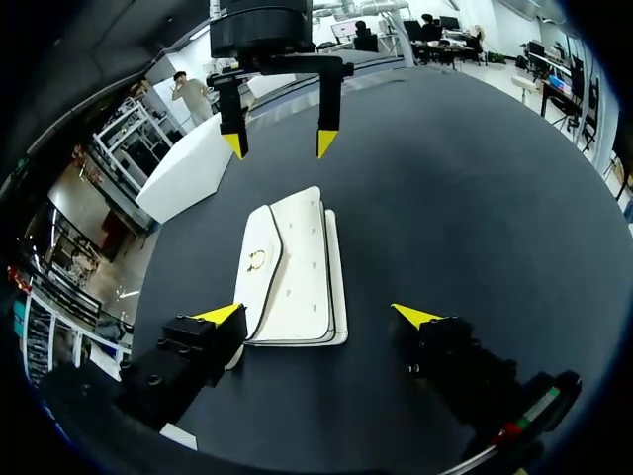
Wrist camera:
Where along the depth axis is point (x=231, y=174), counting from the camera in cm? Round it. 57 cm
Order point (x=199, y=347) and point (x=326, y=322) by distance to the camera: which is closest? point (x=199, y=347)
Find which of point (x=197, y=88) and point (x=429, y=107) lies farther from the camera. point (x=197, y=88)
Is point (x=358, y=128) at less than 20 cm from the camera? no
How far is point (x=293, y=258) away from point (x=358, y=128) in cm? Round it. 40 cm
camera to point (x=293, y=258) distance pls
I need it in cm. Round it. 24 cm
